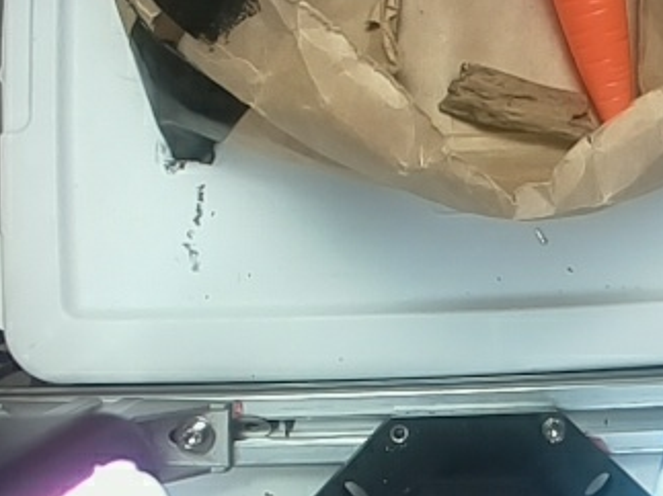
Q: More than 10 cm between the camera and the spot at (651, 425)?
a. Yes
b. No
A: a
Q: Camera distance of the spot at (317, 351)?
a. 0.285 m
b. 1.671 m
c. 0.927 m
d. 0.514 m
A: a
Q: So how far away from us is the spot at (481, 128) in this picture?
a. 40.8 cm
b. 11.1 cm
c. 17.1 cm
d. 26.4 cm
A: d
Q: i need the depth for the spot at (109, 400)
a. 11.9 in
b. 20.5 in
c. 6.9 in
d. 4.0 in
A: a
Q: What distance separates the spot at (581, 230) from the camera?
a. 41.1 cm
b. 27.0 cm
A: b
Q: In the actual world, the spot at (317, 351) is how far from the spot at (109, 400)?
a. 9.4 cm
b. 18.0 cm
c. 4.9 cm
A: a
